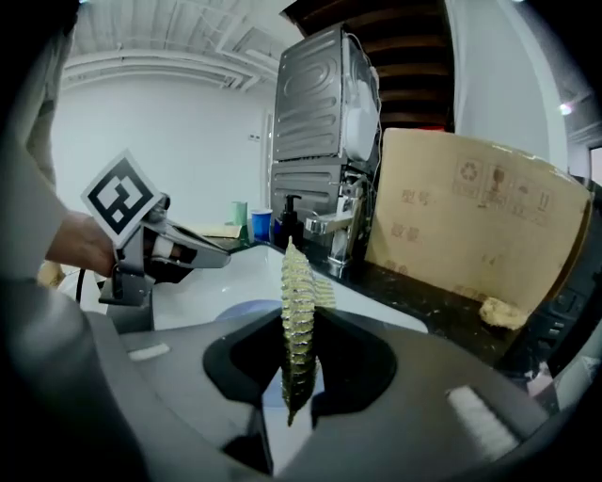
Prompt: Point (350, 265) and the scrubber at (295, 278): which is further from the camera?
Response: Ranking point (350, 265) and the scrubber at (295, 278) by depth, the farther comes out as point (350, 265).

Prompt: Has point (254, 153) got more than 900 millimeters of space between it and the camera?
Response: yes

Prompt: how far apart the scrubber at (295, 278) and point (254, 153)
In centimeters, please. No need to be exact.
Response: The distance of the scrubber at (295, 278) from point (254, 153) is about 259 centimeters.

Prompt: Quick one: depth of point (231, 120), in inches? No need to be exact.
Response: The distance from the camera to point (231, 120) is 64 inches.

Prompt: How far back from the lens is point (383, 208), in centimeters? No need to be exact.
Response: The distance between the lens and point (383, 208) is 28 centimeters.

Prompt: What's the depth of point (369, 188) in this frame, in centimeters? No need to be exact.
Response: Measured from the camera, point (369, 188) is 81 centimeters away.

